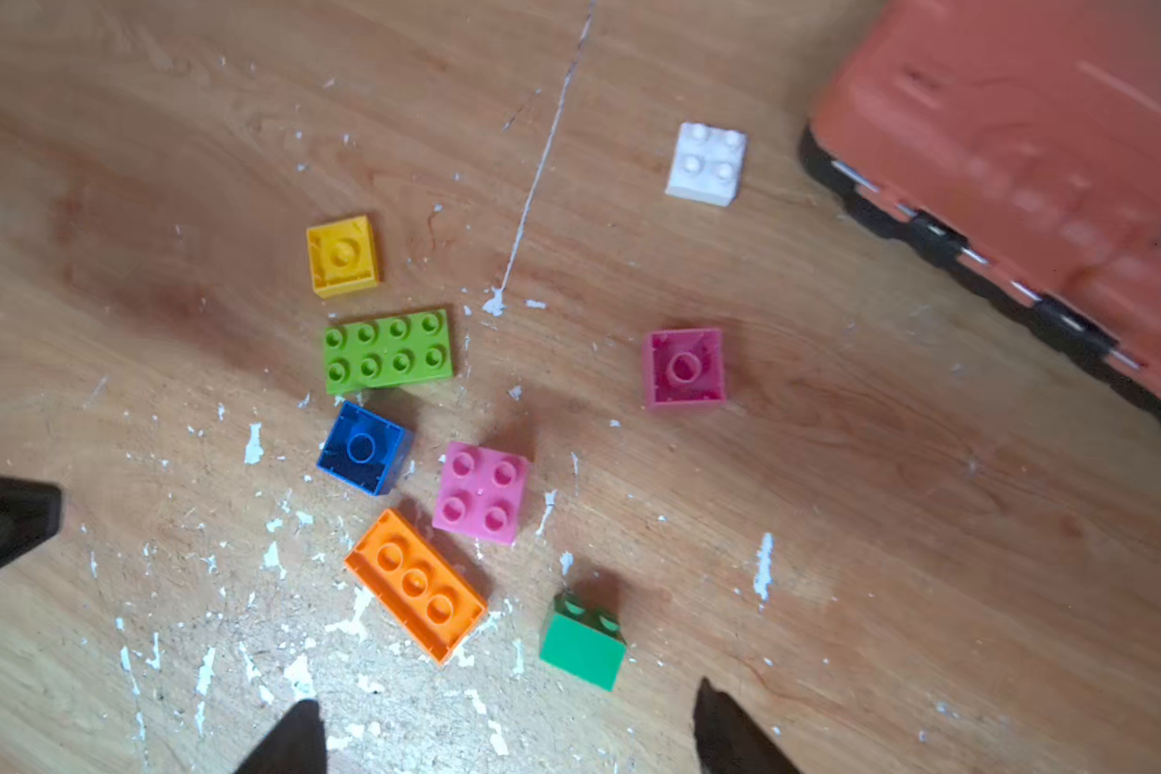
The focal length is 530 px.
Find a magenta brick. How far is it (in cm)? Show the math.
Pixel: (482, 486)
Opposite edges: (440, 483), (521, 502)
Size in pixels = √((521 - 440)² + (502 - 483)²) = 83 px
Real size ≈ 3.2 cm
Depth = focal length × real size / size in pixels = 530 × 3.2 / 83 = 20.4 cm
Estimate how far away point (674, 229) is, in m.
0.269
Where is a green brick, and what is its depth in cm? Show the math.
Pixel: (388, 351)
Opposite edges: (324, 361), (449, 342)
Size in pixels = √((449 - 324)² + (361 - 342)²) = 126 px
Real size ≈ 6.3 cm
Depth = focal length × real size / size in pixels = 530 × 6.3 / 126 = 26.5 cm
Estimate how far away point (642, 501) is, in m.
0.254
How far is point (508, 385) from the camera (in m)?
0.266
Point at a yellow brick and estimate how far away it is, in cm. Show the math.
Pixel: (340, 243)
Opposite edges: (335, 221), (349, 292)
Size in pixels = √((349 - 335)² + (292 - 221)²) = 72 px
Real size ≈ 3.7 cm
Depth = focal length × real size / size in pixels = 530 × 3.7 / 72 = 27.2 cm
